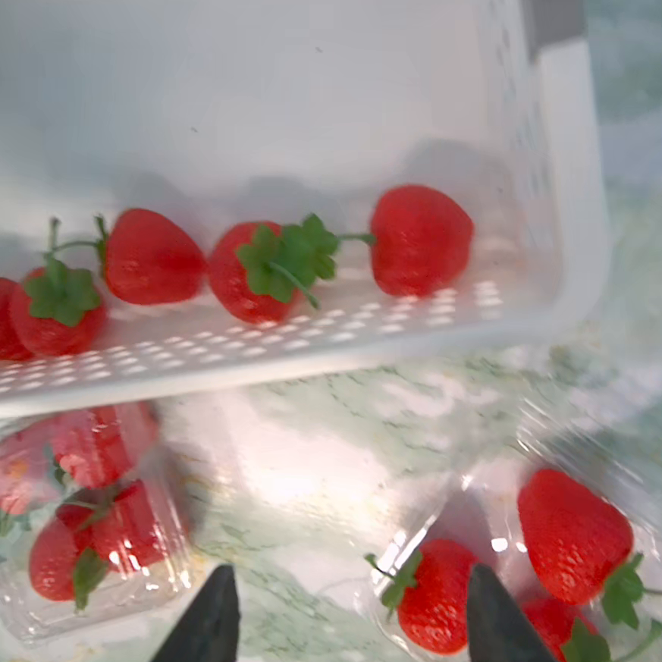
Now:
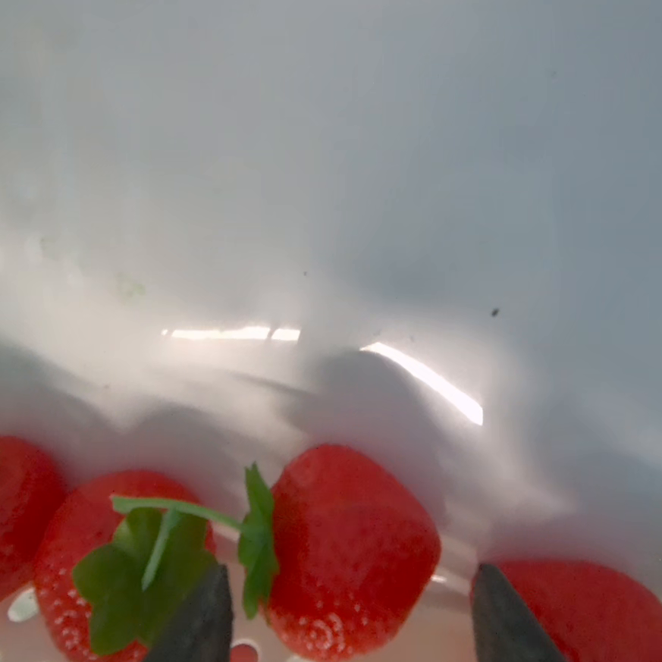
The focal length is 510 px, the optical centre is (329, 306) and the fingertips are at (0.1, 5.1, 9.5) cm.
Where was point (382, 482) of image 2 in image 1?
[160, 220]
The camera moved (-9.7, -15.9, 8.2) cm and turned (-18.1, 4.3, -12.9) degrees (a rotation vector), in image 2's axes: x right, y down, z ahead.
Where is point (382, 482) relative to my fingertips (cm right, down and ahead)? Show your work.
Match in image 1: (160, 220)
Lens distortion: small
Without the rotation = (160, 220) rotated by (18.1, -4.3, 12.9) degrees = (139, -14)
Disparity in y = -14 - 482 = -496 px
Pixels from centre = -14 - 306 = -320 px
Depth = (focal length * move down - pixels from centre * move ahead) / disparity = (510 * (-15.9) - (-320) * 8.2) / (-496) = (-8109 - (-2624)) / (-496) = -5485 / (-496) = 11.1 cm
Right of the camera ≈ 1.1 cm
Down from the camera ≈ 3.6 cm
From the fingertips = (right, down, depth) - fingertips = (1.1, 3.6, 11.1) - (0.1, 5.1, 9.5) = (1.0, -1.5, 1.6) cm
Between the fingers? no
